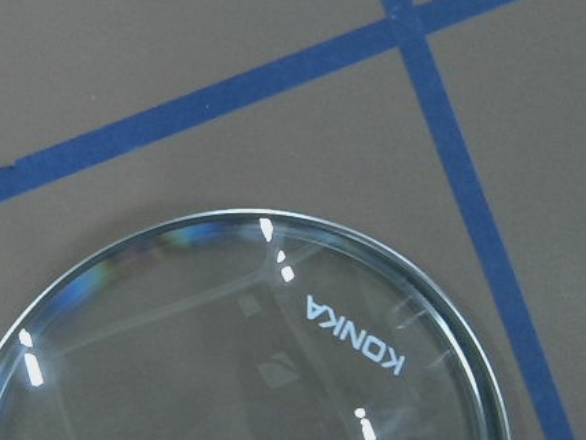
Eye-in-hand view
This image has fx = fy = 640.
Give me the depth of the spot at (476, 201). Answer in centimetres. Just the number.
22.3

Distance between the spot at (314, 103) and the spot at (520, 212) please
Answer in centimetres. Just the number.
8.1

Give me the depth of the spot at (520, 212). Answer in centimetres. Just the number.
22.7

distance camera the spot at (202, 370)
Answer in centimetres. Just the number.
20.8

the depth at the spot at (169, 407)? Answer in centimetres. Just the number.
20.6

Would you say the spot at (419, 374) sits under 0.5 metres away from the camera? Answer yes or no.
Yes.

